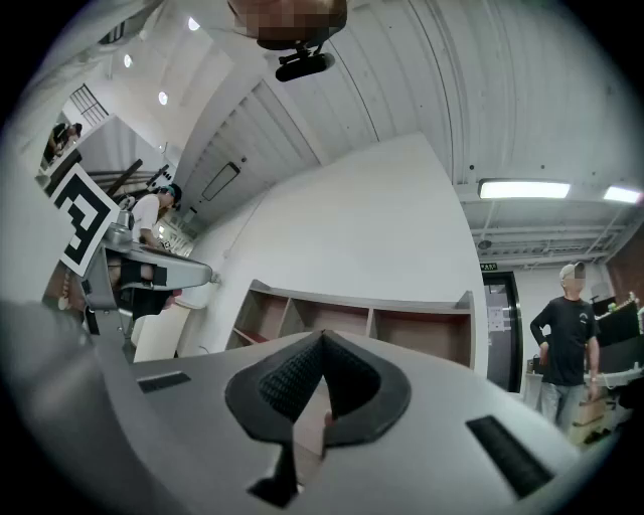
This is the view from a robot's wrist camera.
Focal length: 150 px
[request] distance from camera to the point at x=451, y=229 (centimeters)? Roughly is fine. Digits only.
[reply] 51
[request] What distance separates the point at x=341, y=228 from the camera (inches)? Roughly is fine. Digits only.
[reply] 33
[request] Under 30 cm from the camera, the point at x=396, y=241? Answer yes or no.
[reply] no
